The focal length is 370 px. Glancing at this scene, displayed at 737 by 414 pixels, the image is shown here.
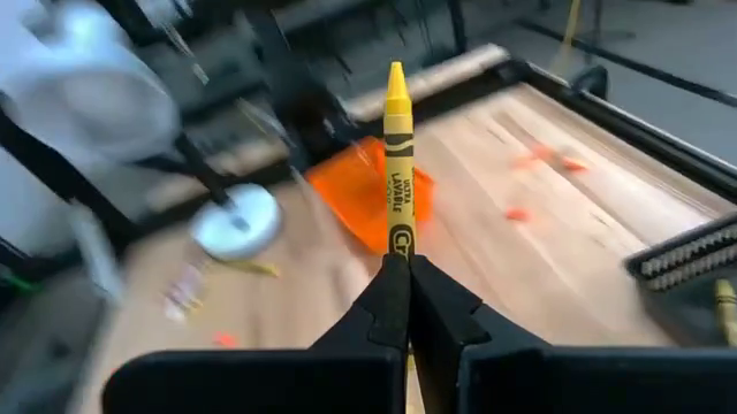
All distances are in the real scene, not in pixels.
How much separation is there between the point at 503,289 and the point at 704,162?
0.844 feet

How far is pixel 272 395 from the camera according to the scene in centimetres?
3.5

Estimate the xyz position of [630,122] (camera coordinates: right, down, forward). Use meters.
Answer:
(0.327, -0.108, 0.475)

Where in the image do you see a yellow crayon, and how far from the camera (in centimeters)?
[397,161], 10.1 centimeters

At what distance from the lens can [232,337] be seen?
0.424 m

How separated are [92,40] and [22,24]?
0.058 metres

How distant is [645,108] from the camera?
179.9cm

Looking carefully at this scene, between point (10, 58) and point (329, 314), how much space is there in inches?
14.81

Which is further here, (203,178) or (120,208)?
(120,208)

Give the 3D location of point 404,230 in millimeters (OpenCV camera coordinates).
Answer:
(8, 7, 102)

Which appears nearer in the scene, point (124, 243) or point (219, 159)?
point (124, 243)

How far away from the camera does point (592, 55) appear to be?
2.291 m

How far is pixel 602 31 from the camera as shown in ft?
8.138

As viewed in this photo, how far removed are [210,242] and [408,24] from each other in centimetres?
356.1

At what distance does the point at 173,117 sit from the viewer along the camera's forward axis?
0.414 m

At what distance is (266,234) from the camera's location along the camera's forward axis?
52.8 cm

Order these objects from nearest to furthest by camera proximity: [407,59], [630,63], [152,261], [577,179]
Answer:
1. [577,179]
2. [152,261]
3. [630,63]
4. [407,59]

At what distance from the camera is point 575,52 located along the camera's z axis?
7.828ft
